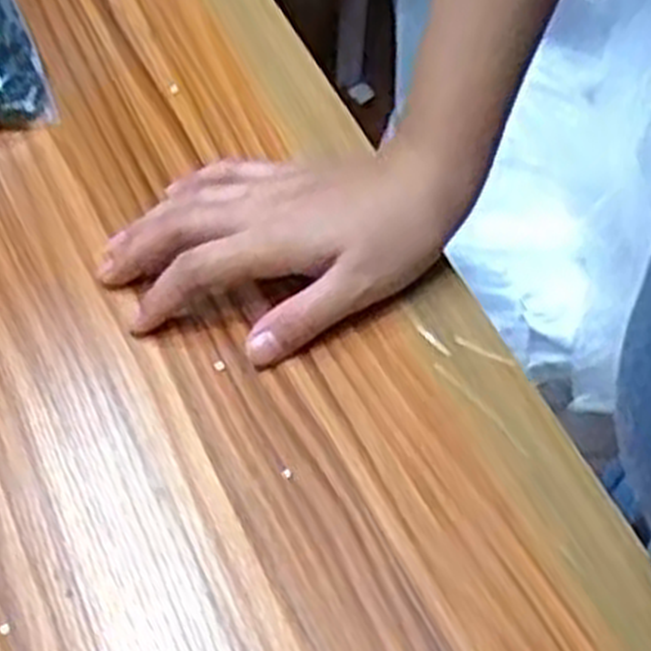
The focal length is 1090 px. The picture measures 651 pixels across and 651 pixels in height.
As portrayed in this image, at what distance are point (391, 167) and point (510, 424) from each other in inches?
4.72

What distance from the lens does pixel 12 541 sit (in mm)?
418

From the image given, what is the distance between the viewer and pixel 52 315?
0.49 metres

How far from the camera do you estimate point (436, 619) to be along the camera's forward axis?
37.9cm

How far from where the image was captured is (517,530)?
15.75 inches

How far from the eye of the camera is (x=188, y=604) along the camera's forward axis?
396mm

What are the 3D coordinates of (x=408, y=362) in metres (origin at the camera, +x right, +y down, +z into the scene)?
(0.035, 0.017, 0.461)

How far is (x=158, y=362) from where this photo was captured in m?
0.47

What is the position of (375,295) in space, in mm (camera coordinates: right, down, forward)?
(21, -11, 464)

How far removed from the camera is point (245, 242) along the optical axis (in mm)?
461

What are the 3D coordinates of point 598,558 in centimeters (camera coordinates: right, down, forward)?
(10.1, 8.6, 39.1)

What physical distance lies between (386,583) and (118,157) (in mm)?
289

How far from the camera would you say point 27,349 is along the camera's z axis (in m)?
0.47

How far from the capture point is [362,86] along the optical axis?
6.387ft

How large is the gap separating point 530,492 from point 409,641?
77 mm
